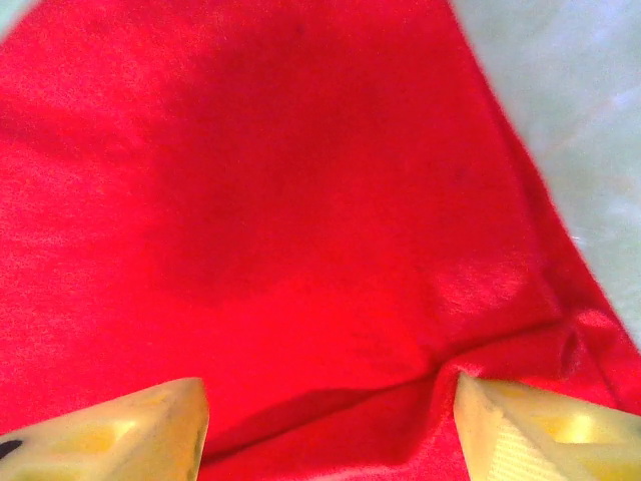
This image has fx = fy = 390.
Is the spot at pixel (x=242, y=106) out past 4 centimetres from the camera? Yes
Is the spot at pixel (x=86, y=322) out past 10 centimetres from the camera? Yes
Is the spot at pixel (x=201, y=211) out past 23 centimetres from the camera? No
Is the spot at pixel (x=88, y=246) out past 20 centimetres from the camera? No
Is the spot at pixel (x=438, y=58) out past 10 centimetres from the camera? No
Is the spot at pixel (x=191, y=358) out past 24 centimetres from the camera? No
